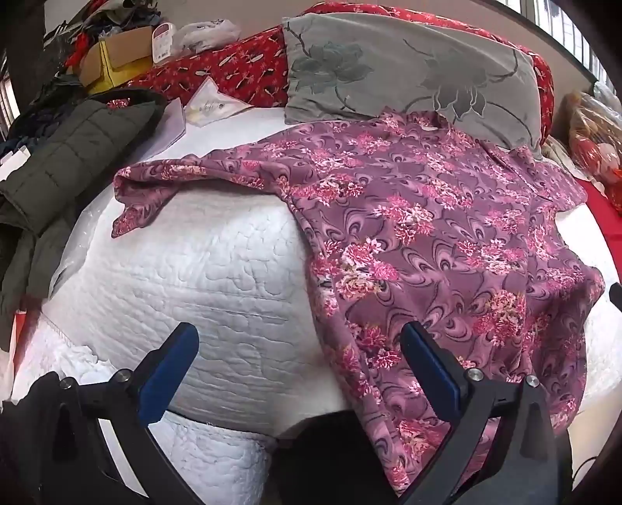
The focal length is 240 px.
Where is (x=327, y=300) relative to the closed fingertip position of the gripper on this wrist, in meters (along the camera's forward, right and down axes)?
(0.040, 0.020, -0.001)

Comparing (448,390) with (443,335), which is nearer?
(448,390)

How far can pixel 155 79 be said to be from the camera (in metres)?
0.510

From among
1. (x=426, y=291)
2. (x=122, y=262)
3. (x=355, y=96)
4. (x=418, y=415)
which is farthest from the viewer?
(x=355, y=96)

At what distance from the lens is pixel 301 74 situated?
391 mm

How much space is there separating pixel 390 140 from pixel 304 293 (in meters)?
0.279

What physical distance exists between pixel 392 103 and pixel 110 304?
0.564 m

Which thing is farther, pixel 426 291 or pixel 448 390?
pixel 426 291

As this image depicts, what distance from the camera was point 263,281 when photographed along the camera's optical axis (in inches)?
7.74

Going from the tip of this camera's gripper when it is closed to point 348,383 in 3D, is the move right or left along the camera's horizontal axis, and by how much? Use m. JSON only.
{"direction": "right", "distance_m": 0.032}

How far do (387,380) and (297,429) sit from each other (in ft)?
0.252

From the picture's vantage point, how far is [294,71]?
0.392m

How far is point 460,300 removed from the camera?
158 millimetres

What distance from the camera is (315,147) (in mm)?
310

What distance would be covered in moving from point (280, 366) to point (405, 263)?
0.421 feet

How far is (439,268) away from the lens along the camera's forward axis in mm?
175

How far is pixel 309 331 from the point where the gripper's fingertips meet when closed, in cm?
5.2

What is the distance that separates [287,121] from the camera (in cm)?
43.4

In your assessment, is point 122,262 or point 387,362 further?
point 122,262

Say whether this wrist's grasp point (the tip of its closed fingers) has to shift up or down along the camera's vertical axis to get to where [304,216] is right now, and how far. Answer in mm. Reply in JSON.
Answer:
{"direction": "up", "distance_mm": 70}

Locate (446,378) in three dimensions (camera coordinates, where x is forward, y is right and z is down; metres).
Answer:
(0.063, 0.050, 0.043)

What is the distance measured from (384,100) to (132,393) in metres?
0.523

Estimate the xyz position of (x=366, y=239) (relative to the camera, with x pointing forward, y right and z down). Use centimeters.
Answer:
(19.8, 5.6, -1.3)

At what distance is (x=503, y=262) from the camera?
16.6 cm

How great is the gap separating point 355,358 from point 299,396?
5.4 centimetres

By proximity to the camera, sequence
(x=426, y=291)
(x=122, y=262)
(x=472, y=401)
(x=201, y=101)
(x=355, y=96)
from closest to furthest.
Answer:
(x=472, y=401), (x=426, y=291), (x=122, y=262), (x=355, y=96), (x=201, y=101)

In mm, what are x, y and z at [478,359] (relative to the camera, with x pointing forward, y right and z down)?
(133, 136, 81)
